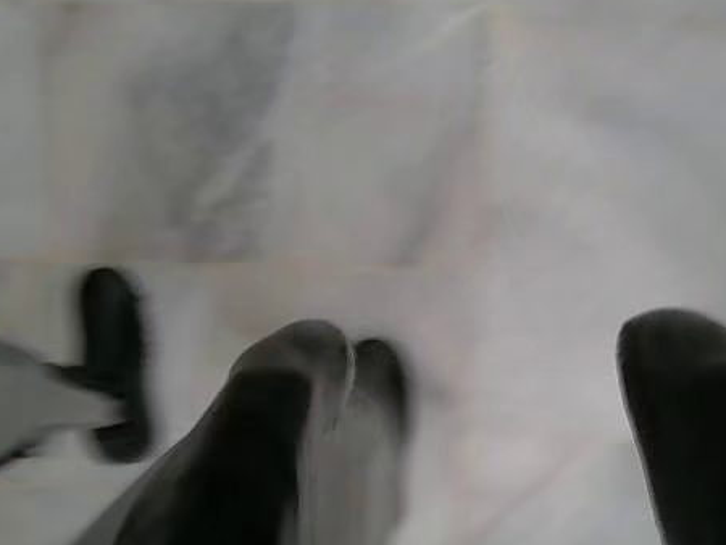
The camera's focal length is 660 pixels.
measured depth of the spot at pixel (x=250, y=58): 63.3 cm.
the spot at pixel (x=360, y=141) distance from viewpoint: 62.1 cm.
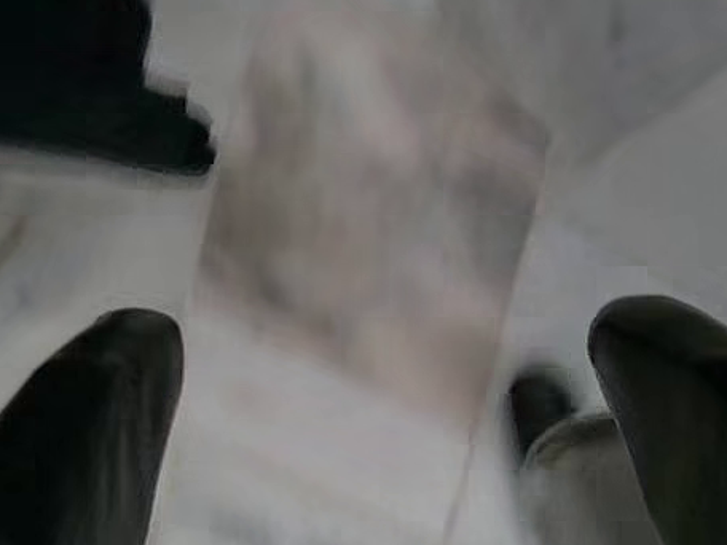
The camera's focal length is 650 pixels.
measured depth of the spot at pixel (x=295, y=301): 64.9 cm.
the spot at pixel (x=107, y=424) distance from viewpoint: 6.9 cm.
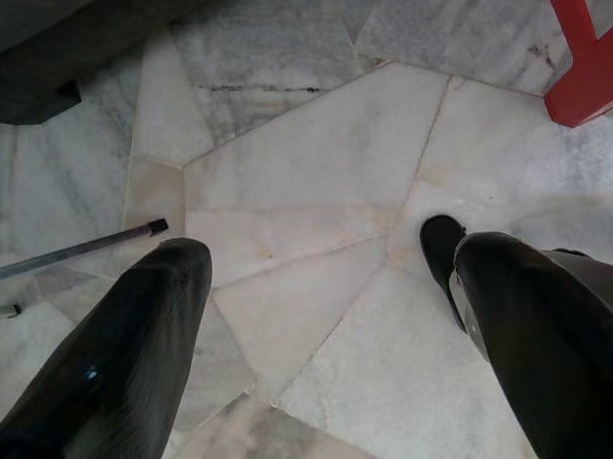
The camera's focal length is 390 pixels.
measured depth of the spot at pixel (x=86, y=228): 78.9 cm.
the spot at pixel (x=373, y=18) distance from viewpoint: 61.8 cm.
